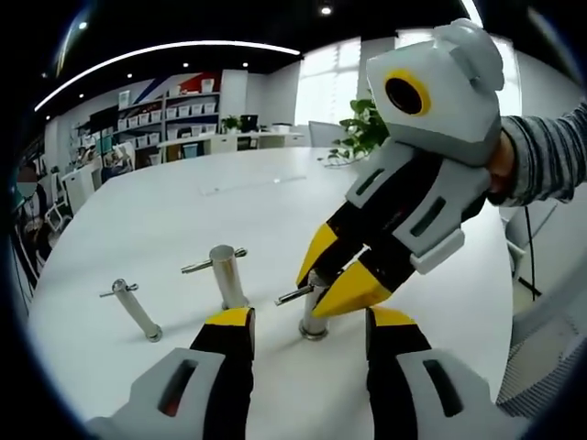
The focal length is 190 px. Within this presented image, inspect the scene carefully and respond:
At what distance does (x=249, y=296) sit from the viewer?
0.175m

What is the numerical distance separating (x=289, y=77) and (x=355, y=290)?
16.899 feet

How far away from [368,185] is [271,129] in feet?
12.534

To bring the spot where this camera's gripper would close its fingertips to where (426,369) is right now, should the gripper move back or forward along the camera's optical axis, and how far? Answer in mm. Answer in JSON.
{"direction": "back", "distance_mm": 68}

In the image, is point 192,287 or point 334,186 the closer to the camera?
point 192,287

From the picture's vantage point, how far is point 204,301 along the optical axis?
161mm

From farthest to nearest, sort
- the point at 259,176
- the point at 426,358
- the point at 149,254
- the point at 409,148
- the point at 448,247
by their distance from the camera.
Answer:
the point at 259,176, the point at 149,254, the point at 409,148, the point at 448,247, the point at 426,358

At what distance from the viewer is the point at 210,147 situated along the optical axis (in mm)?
2372

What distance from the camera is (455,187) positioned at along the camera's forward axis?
79 mm

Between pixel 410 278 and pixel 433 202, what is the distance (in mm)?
159

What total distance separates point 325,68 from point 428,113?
4149 millimetres

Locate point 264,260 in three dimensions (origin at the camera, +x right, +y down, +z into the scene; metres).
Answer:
(-0.049, 0.043, 0.225)

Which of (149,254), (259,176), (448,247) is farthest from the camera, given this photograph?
(259,176)

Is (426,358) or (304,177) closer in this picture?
(426,358)

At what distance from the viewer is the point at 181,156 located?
3649mm

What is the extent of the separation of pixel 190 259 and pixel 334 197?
0.319m

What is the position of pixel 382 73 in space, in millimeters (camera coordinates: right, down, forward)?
(39, -77, 71)

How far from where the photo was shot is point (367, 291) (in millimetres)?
96

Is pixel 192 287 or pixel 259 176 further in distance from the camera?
pixel 259 176

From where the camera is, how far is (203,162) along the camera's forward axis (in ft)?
2.359

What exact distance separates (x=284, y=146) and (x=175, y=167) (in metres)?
2.638

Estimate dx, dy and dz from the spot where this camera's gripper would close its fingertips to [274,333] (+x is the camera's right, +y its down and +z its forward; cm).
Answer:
(-2.9, 3.2, 2.7)

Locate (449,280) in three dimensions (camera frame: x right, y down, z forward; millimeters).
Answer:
(196, 77, 203)

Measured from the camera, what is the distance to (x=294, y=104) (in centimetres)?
381.9

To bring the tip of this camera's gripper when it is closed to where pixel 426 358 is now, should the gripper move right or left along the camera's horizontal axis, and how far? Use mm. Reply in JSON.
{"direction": "right", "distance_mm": 43}

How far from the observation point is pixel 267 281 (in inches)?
7.70

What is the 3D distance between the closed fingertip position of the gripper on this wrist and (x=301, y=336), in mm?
44
